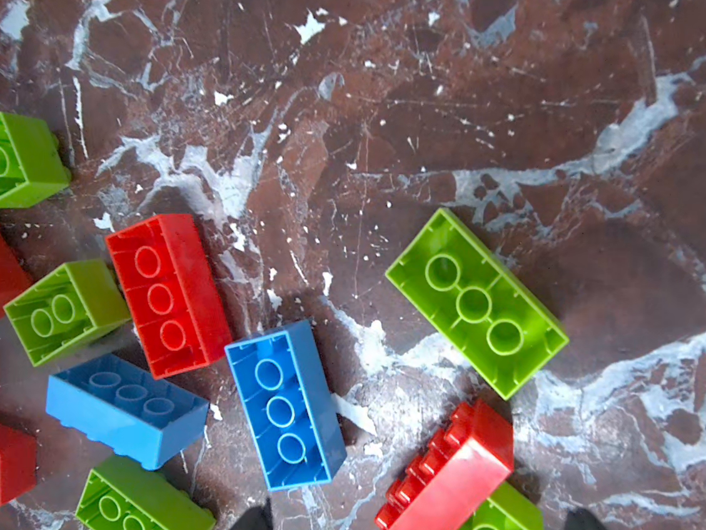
Would a 0.015 metres slot accommodate the green lego near 446,273 widthwise? (yes/no)
no

need width of the blue brick near 275,365
No need to be exact.
0.04 metres

How far does the green lego near 446,273 extend at its longest? No need to be exact.
I'd guess 0.06 metres.

